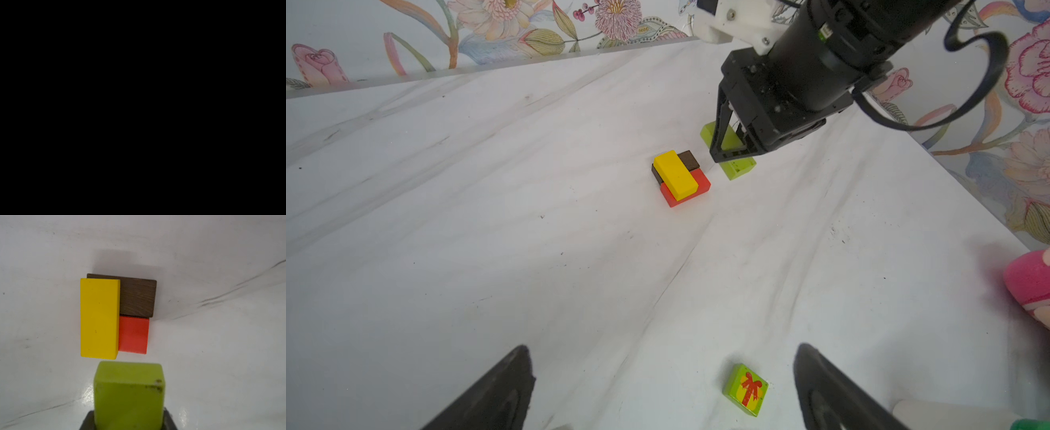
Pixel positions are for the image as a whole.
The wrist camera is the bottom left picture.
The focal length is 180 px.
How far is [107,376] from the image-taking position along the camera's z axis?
0.252ft

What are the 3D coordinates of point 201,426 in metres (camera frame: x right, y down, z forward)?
(0.057, 0.096, 0.193)

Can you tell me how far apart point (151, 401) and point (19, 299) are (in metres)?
0.166

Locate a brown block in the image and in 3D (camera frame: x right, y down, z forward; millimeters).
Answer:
(138, 297), at (-5, -20, 155)

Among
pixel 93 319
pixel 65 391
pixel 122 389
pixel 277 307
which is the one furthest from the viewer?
pixel 65 391

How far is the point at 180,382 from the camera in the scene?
185 millimetres

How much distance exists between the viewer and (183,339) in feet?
0.578

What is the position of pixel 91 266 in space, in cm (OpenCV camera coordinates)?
(-4.8, -4.8, 16.5)

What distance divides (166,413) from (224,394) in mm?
117

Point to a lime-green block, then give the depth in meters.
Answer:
(129, 416), 0.079 meters

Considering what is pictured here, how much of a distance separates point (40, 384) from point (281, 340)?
236 millimetres

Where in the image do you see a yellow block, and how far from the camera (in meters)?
(98, 318), 0.144 meters

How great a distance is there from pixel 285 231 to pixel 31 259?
0.221m

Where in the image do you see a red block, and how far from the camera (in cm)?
(133, 334), 16.1 cm

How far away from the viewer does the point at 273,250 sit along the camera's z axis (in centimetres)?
16.0

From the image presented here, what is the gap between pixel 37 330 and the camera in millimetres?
178

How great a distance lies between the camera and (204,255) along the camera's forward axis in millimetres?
161

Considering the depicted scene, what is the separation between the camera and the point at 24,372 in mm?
187

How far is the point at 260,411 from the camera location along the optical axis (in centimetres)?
18.8

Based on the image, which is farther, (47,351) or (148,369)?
(47,351)
